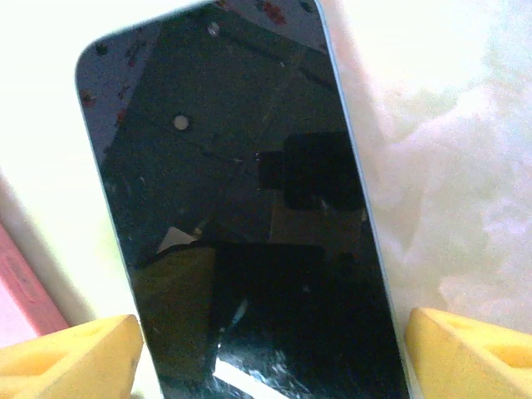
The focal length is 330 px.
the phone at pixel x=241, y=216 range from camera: 0.089 metres
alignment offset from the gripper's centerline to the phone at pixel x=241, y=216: 0.009 metres left / 0.031 metres up
